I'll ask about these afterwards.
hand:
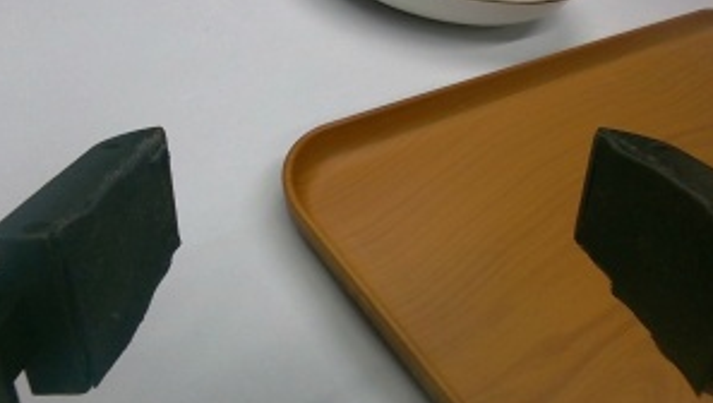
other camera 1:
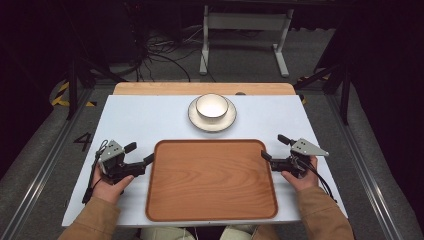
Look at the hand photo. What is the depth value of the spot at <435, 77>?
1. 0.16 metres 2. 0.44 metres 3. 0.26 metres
3

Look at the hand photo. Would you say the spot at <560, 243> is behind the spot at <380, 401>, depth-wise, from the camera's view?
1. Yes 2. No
1

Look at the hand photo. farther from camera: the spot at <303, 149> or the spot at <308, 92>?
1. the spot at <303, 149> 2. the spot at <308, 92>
2

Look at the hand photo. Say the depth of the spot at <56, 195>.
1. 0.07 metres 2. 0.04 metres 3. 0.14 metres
1

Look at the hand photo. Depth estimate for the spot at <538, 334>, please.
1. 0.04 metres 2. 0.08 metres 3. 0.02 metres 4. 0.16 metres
4

